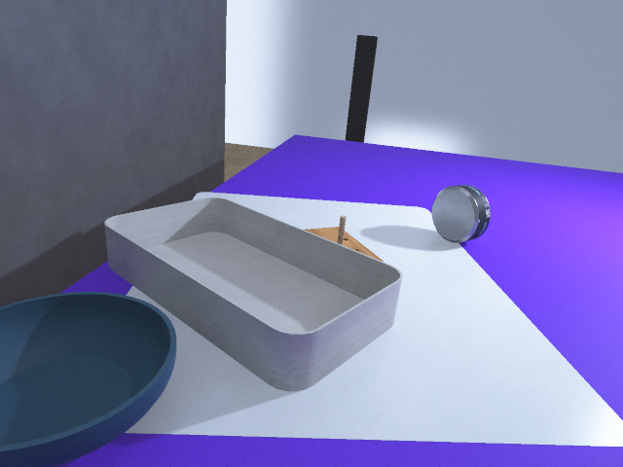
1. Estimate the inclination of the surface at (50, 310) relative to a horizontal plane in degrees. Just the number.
79
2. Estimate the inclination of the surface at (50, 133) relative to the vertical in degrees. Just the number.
0
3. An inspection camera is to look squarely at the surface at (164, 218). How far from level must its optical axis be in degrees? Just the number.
0
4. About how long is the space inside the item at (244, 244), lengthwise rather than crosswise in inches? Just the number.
11.7
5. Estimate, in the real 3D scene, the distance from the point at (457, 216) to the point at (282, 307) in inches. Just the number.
12.9
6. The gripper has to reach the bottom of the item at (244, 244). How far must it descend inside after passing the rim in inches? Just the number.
2.0
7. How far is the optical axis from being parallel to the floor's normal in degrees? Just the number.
68
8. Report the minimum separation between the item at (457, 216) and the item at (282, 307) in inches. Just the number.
9.3
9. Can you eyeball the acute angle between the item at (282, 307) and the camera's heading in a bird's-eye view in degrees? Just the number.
51
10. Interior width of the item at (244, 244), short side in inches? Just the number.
6.4
